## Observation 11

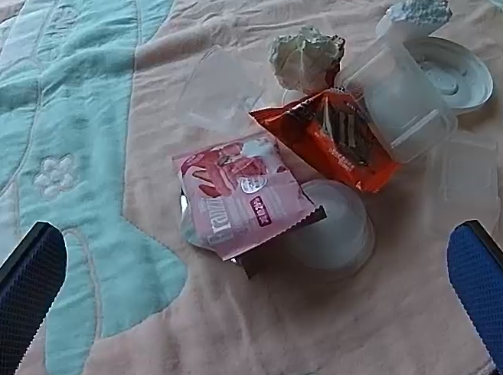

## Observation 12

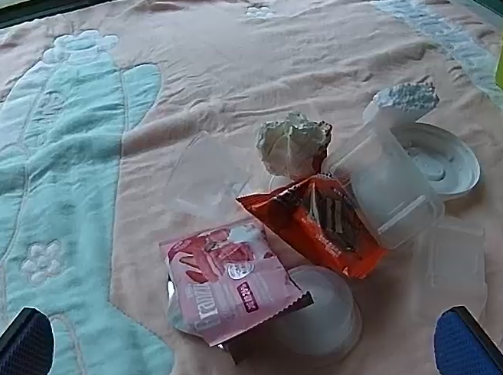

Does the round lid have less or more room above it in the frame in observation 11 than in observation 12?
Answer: less
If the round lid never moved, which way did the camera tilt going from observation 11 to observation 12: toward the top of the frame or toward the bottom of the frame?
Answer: toward the top of the frame
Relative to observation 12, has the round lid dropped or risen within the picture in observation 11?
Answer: risen
